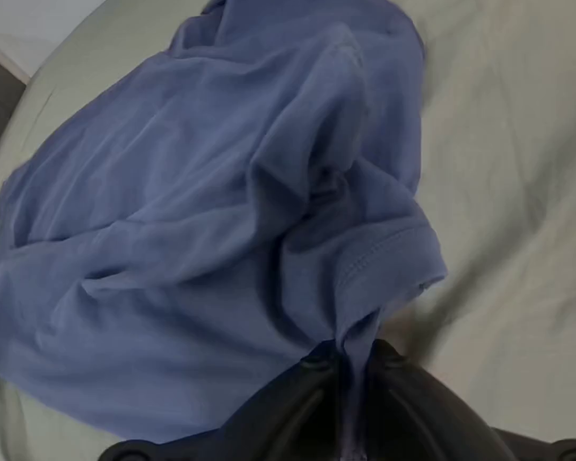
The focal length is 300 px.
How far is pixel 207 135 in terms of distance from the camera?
0.625 ft

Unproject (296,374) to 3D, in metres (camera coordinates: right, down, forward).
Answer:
(0.001, 0.044, 0.086)

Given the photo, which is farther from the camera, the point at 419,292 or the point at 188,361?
the point at 188,361

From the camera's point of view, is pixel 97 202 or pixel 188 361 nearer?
pixel 188 361

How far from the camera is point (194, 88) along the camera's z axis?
0.679 ft

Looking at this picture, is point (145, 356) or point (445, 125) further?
point (145, 356)

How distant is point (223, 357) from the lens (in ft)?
0.517

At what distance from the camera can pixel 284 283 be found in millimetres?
144

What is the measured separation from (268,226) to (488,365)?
121 millimetres

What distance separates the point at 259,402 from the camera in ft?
0.240

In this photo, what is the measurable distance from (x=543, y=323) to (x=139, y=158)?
10.68 inches

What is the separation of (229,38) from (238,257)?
0.175m

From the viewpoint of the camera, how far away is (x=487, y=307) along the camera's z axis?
10.7 centimetres

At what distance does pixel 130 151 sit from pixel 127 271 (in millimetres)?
94

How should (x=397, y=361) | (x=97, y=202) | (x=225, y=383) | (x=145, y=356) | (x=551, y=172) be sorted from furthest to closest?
(x=97, y=202)
(x=145, y=356)
(x=225, y=383)
(x=551, y=172)
(x=397, y=361)

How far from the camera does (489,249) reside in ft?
0.370

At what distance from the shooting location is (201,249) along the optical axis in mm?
163

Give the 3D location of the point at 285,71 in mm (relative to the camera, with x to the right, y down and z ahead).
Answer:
(-5, -99, 173)

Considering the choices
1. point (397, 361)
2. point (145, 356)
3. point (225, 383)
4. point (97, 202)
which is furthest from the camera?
point (97, 202)

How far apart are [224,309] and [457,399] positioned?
0.121 metres

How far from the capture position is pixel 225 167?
0.172 metres

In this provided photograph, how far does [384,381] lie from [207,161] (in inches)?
6.21

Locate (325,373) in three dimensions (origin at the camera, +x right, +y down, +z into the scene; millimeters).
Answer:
(10, 44, 85)
